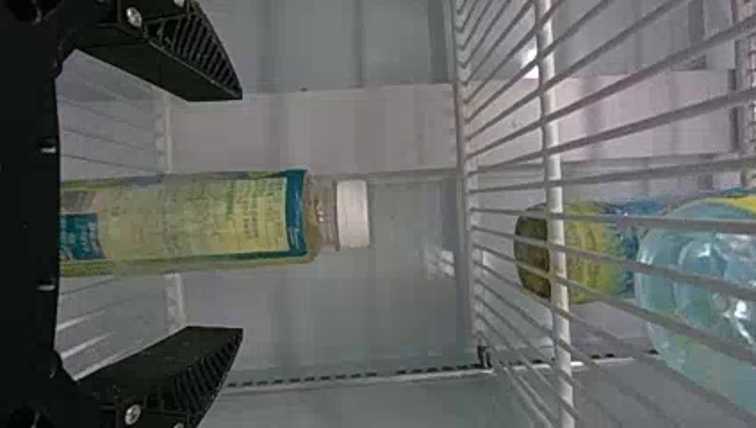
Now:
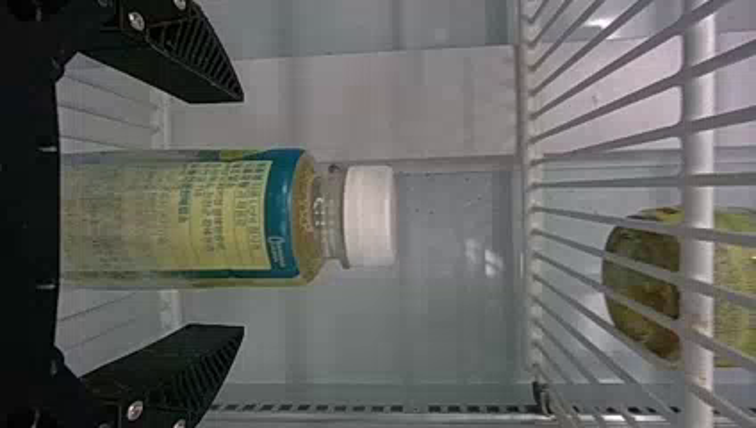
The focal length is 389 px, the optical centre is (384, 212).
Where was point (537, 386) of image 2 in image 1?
[480, 348]
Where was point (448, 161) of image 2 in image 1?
[405, 174]
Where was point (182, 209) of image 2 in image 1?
[228, 212]
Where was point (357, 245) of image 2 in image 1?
[346, 233]
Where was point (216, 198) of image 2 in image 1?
[252, 204]
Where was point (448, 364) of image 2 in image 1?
[412, 338]
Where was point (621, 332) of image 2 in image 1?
[526, 289]
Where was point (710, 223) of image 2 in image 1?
[561, 209]
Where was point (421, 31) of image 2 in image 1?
[381, 71]
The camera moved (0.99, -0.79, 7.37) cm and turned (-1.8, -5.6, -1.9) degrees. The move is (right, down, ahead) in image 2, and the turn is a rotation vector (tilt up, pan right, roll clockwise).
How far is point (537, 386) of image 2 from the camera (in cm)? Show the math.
Match in image 1: (480, 348)
Lens distortion: small
Without the rotation = (480, 348) rotated by (1.8, 5.6, 1.9) degrees = (516, 342)
Disparity in y = 342 - 386 = -44 px
Pixels from centre = 342 - 212 = 130 px
Depth = (focal length * move down - pixels from centre * move ahead) / disparity = (389 * (-0.79) - 130 * 7.37) / (-44) = (-307.31 - 958.1) / (-44) = -1265.41 / (-44) = 28.8 cm
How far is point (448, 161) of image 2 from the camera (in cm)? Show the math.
Match in image 1: (405, 174)
Lens distortion: small
Without the rotation = (405, 174) rotated by (1.8, 5.6, 1.9) degrees = (445, 163)
Disparity in x = 445 - 448 = -3 px, too small to triangulate
Estimated depth ≈ 30.5 cm
